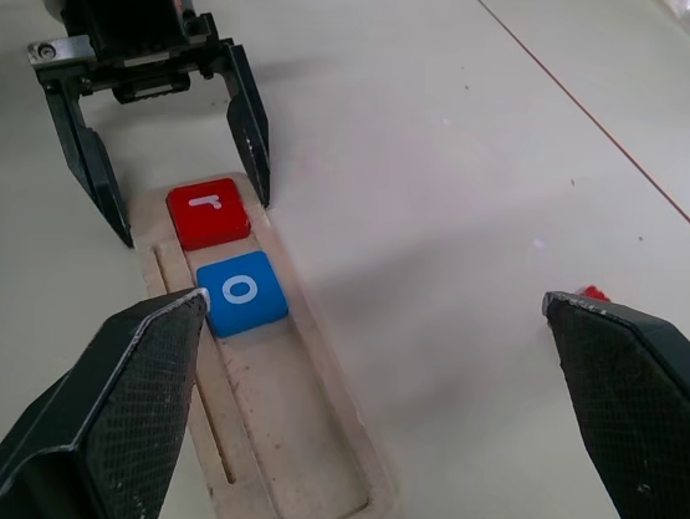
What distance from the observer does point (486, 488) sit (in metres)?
0.182

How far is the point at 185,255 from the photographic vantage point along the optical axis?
0.717 ft

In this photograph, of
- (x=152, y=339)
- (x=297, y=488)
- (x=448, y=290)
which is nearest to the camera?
(x=152, y=339)

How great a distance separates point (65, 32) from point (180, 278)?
0.178 meters

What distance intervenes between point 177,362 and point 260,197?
16.2 cm

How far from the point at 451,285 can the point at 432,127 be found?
10.8cm

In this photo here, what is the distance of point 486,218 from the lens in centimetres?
25.8

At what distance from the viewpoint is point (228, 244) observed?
224 mm

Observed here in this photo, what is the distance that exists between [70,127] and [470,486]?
21.5 centimetres

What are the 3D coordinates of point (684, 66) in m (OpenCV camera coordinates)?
(0.251, -0.142, 0.365)

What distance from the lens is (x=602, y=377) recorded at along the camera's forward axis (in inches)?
3.20

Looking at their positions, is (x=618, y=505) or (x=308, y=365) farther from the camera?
(x=308, y=365)

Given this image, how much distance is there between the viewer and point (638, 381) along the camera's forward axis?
0.072m

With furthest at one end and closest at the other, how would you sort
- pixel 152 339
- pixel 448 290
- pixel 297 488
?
pixel 448 290
pixel 297 488
pixel 152 339

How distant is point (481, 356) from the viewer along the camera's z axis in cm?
21.2

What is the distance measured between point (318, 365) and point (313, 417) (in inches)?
0.84

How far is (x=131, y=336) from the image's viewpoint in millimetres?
71

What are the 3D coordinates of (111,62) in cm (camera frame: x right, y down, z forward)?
(-9.7, -8.2, 20.4)

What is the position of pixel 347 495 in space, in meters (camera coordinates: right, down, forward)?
(0.001, 0.086, 0.175)

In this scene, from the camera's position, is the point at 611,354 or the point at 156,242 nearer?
the point at 611,354

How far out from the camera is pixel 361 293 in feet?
0.729

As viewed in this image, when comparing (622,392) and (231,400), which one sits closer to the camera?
(622,392)

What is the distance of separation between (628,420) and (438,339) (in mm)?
141
